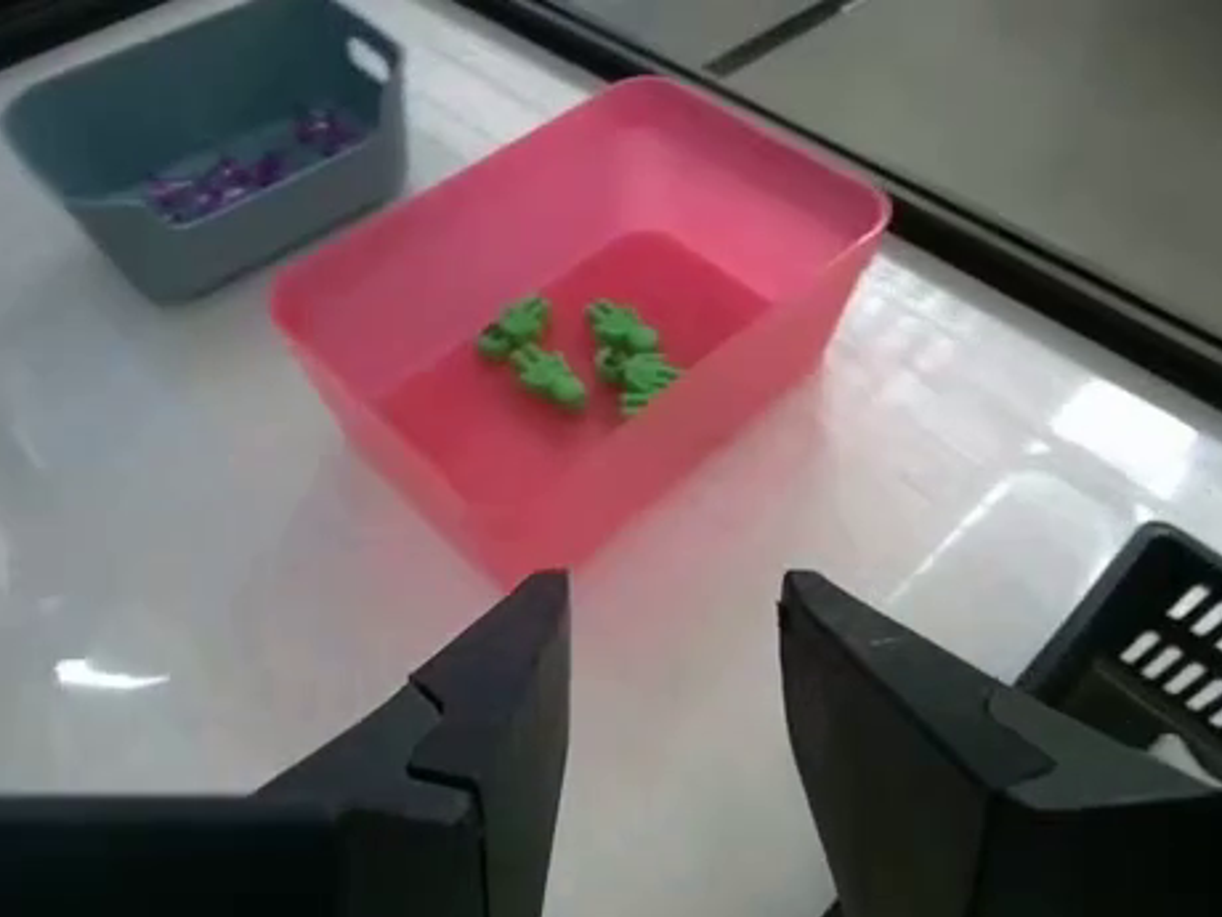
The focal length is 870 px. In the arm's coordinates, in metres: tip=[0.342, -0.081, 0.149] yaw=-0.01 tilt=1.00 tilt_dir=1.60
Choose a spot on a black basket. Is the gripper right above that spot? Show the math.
Black basket: pixel (1186, 655)
Going straight down, the gripper lands at: (683, 881)
Error right in the image ≈ 0.145 m
Error up in the image ≈ 0.054 m
Image right, in the arm's axes = (cos(yaw), sin(yaw)) = (cos(-0.01), sin(-0.01)) = (1.000, -0.010)
Image up, in the arm's axes = (-sin(yaw), cos(yaw)) = (0.010, 1.000)
Move = error right × image right + error up × image up = 0.145 × (1.000, -0.010) + 0.054 × (0.010, 1.000) = (0.146, 0.053) m
Goal = tip + move = (0.342, -0.081) + (0.146, 0.053) = (0.488, -0.028) m
Length of the move = √(0.146² + 0.053²) = 0.155 m
Lined up (within 0.02 m)? 0.155 ≥ 0.02, so no
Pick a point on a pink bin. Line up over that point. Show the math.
Pink bin: pixel (649, 208)
Going straight down, the gripper lands at: (683, 881)
Error right in the image ≈ -0.004 m
Error up in the image ≈ 0.268 m
Image right, in the arm's axes = (cos(yaw), sin(yaw)) = (cos(-0.01), sin(-0.01)) = (1.000, -0.010)
Image up, in the arm's axes = (-sin(yaw), cos(yaw)) = (0.010, 1.000)
Move = error right × image right + error up × image up = -0.004 × (1.000, -0.010) + 0.268 × (0.010, 1.000) = (-0.001, 0.268) m
Goal = tip + move = (0.342, -0.081) + (-0.001, 0.268) = (0.341, 0.187) m
Length of the move = √((-0.001)² + 0.268²) = 0.268 m
Lined up before moving (within 0.02 m)? 0.268 ≥ 0.02, so no
